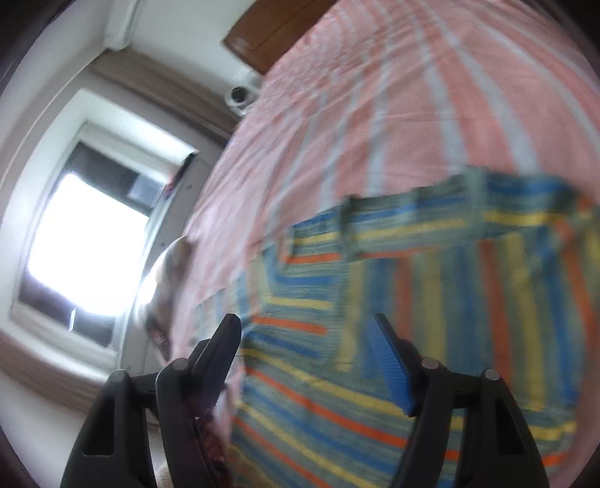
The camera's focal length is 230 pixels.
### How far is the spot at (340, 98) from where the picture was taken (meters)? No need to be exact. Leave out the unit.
0.42

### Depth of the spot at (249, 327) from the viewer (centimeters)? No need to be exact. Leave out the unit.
30

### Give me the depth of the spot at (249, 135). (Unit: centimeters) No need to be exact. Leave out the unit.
81

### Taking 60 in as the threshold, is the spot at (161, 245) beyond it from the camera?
Yes.

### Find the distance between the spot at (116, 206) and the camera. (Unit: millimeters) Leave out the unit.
2181

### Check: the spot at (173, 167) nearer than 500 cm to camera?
Yes.

